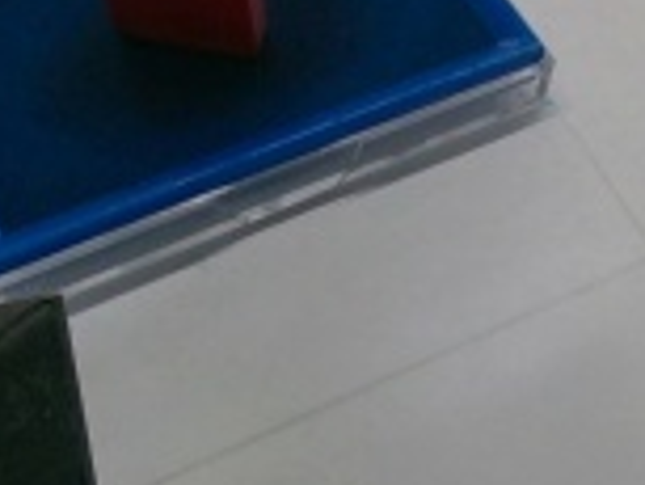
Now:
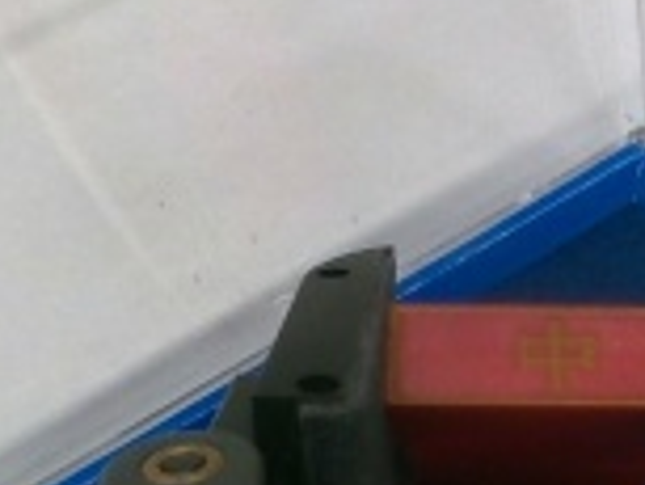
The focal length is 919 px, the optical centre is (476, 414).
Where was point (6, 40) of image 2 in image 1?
out of view
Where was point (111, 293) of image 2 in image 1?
out of view
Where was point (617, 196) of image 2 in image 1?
out of view
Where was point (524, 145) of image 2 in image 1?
out of view
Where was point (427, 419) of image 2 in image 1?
out of view
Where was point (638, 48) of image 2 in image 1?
out of view
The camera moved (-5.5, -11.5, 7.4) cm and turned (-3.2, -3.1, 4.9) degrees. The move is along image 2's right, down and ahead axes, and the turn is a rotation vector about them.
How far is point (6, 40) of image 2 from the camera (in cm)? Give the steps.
Match in image 1: out of view, so can't triangulate
Estimated depth ~ 18.2 cm
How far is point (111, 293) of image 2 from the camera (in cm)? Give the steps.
Match in image 1: out of view, so can't triangulate
Estimated depth ~ 16.3 cm
